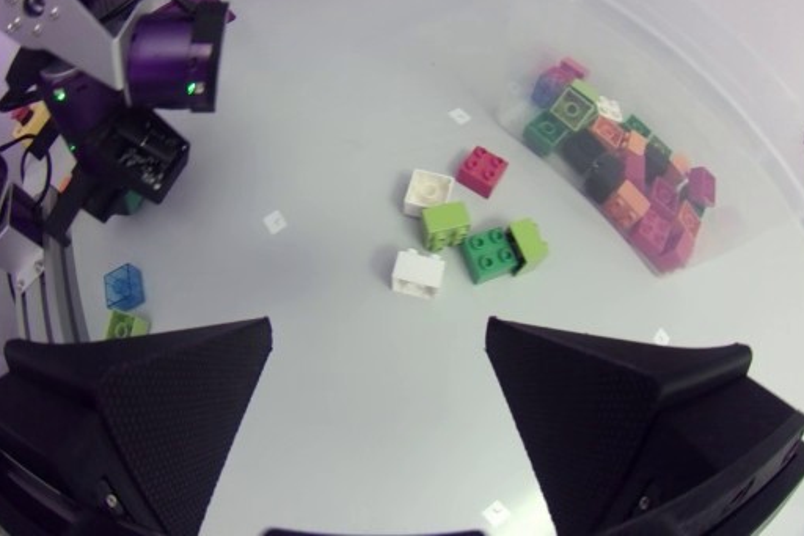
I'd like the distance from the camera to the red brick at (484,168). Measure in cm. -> ~27.8 cm
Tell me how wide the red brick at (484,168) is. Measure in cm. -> ~3.3 cm
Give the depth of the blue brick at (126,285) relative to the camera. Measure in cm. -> ~24.1 cm
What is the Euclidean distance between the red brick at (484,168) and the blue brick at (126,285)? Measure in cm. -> ~31.4 cm
